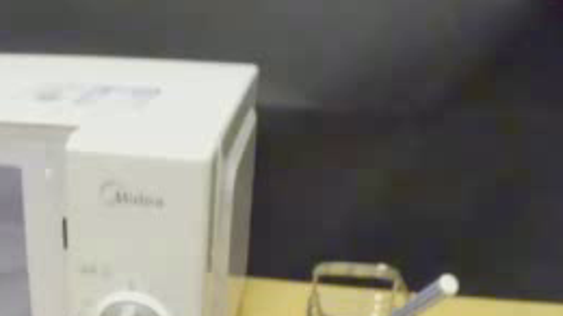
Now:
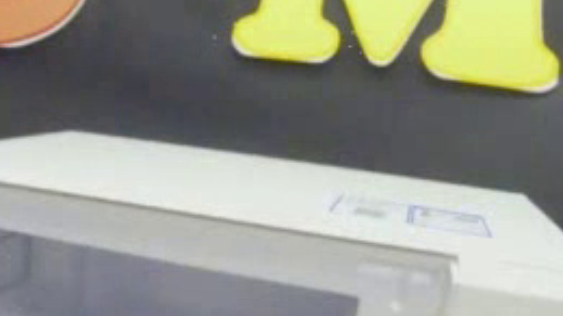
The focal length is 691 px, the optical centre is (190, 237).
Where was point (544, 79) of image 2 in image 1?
out of view
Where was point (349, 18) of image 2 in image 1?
out of view
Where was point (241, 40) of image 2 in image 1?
out of view
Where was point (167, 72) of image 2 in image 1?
out of view
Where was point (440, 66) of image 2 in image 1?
out of view
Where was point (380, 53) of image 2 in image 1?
out of view
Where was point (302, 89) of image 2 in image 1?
out of view
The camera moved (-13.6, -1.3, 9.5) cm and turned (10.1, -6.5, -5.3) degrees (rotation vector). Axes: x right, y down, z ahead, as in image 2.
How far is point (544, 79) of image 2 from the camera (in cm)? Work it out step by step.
In image 1: out of view, so can't triangulate
Depth ≈ 64.4 cm
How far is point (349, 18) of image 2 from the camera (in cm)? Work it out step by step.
In image 1: out of view, so can't triangulate
Depth ≈ 69.7 cm
